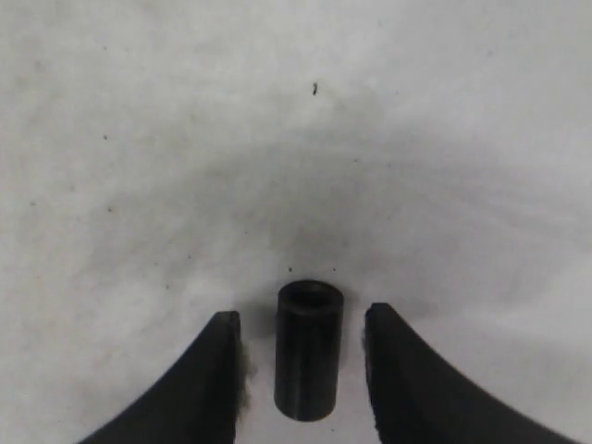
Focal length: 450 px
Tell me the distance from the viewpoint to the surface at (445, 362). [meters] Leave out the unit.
0.09

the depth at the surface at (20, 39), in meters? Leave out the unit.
0.10

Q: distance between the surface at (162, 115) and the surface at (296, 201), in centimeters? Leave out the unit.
4

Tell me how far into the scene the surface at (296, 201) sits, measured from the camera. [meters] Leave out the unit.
0.12

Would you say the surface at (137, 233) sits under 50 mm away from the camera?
Nope

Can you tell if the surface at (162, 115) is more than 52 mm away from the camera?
Yep

